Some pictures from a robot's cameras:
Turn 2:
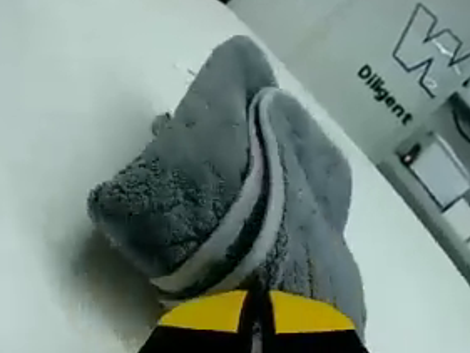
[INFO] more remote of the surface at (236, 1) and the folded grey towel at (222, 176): The surface at (236, 1)
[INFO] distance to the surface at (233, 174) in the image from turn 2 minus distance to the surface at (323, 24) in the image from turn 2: -2.187 meters
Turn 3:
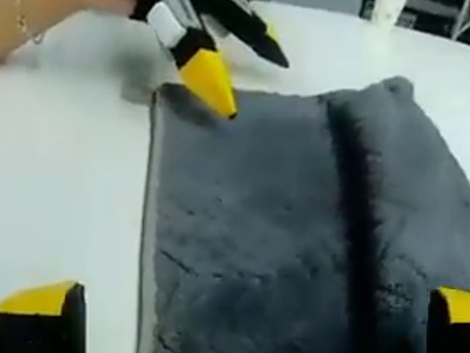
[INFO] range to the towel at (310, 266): 0.175 meters
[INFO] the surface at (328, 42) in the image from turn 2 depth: 2.349 meters
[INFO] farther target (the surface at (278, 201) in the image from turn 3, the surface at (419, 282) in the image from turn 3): The surface at (278, 201) in the image from turn 3
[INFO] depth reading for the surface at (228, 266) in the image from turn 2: 0.127 meters
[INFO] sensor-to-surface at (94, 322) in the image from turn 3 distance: 0.146 meters
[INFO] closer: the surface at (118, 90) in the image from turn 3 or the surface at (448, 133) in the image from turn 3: The surface at (118, 90) in the image from turn 3
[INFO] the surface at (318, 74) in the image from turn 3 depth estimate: 0.408 meters
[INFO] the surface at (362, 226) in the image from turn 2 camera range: 0.450 meters
